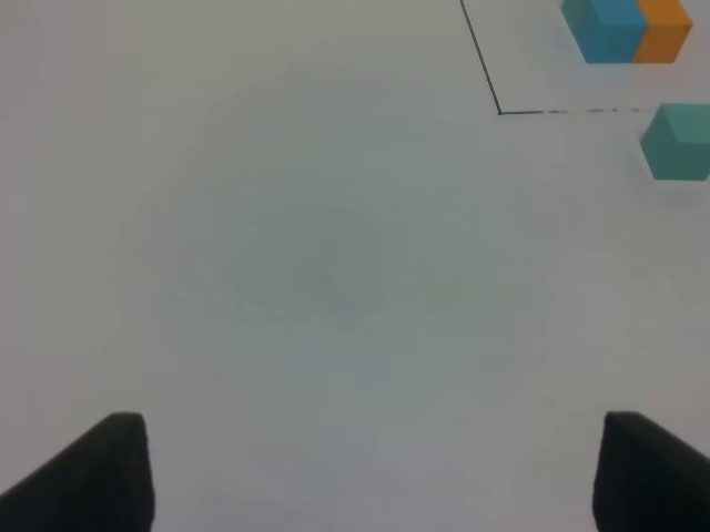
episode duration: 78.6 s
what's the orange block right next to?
The orange block is right next to the blue block.
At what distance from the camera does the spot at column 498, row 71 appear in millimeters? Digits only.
542
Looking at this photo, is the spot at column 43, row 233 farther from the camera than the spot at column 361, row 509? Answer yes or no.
yes
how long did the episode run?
78.6 s
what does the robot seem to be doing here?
It looks like a tabletop task of picking or arranging small coloured blocks.
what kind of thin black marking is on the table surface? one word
Line
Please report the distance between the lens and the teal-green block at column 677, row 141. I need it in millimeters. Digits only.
455
